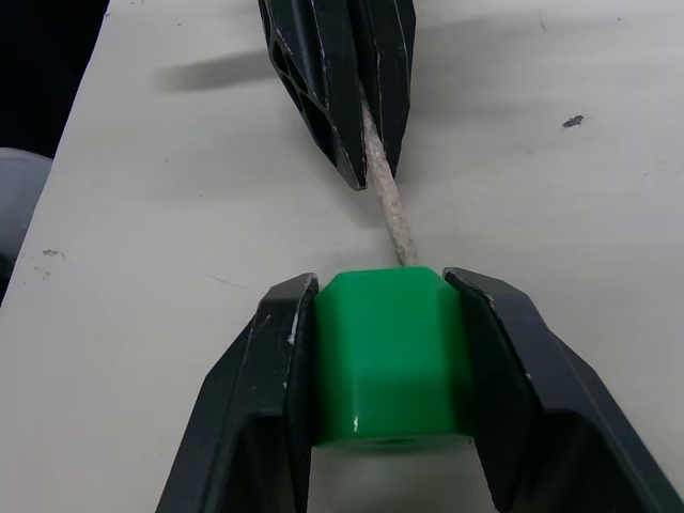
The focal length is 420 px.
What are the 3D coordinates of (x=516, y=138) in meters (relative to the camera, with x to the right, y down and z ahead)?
(0.054, -0.035, 0.128)

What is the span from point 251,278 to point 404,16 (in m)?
0.08

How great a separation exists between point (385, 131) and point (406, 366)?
5.9 cm

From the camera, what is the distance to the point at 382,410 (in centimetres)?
6.7

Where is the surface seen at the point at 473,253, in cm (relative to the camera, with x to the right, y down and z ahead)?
(3.4, 0.0, 10.8)

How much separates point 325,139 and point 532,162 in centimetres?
6.3

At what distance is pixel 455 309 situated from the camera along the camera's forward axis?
0.08m

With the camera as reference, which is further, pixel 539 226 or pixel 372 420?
pixel 539 226

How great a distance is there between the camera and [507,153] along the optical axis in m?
0.12

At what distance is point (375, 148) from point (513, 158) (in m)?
0.05

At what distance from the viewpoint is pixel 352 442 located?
0.07 metres

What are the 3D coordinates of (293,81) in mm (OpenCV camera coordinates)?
(-12, -43, 104)

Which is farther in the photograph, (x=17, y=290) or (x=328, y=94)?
(x=17, y=290)

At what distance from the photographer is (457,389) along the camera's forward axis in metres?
0.07

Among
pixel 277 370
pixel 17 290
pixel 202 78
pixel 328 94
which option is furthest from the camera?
pixel 202 78

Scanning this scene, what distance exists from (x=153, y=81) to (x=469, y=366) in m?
0.15

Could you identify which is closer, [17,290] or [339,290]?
[339,290]

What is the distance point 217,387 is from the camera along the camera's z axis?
0.06 meters

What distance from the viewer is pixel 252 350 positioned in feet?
0.22

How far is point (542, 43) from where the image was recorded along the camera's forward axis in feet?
0.50

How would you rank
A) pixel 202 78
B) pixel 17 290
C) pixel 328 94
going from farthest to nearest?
pixel 202 78, pixel 17 290, pixel 328 94

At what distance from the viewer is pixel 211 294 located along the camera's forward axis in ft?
0.36
